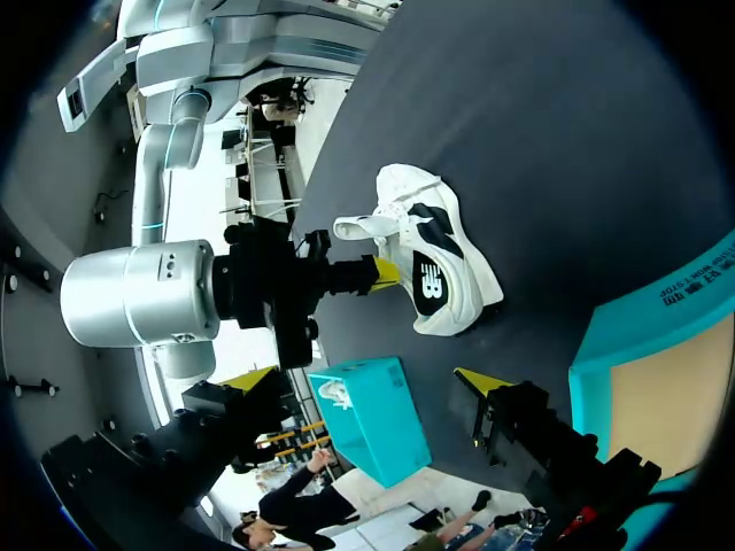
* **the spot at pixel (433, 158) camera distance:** 34.2 cm
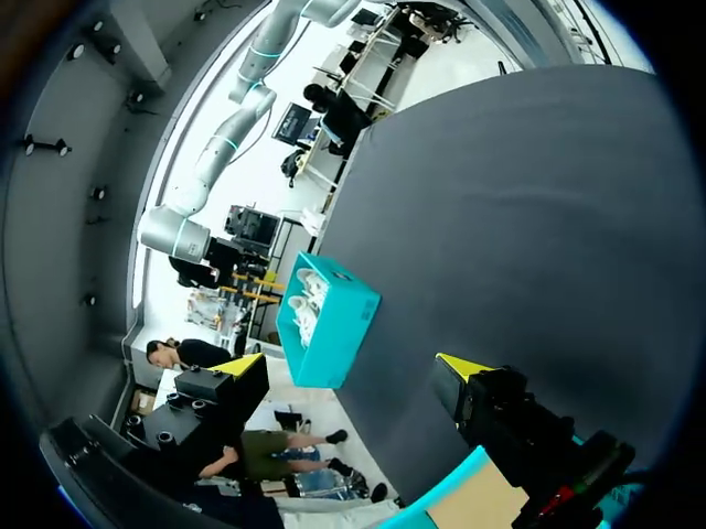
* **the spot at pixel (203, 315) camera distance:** 301.3 cm
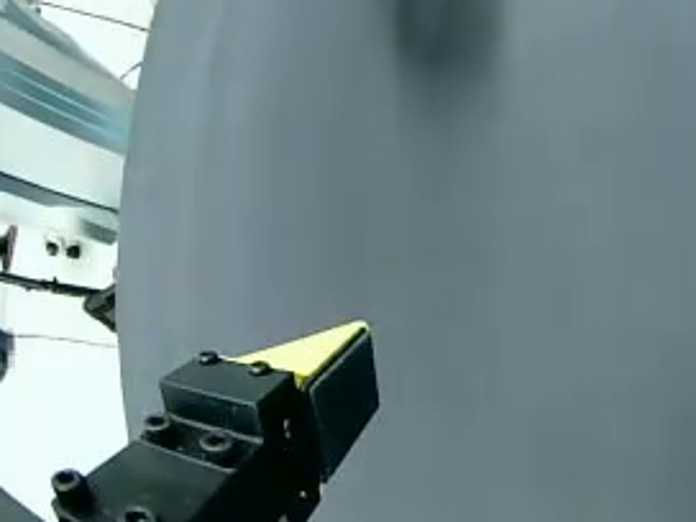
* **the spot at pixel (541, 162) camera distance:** 35.1 cm
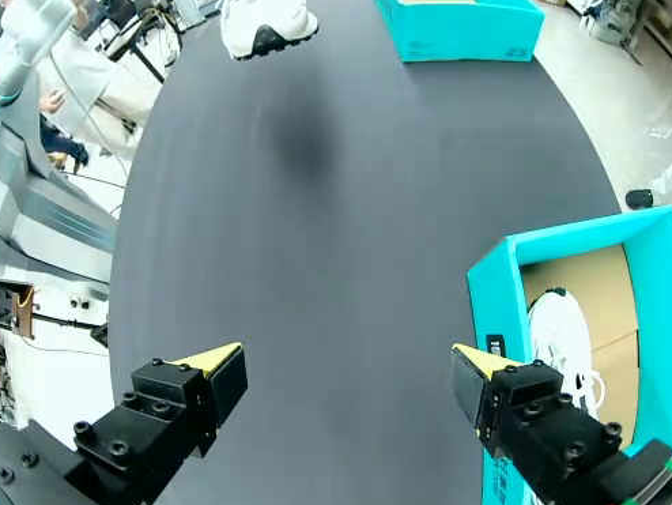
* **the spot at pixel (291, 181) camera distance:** 42.8 cm
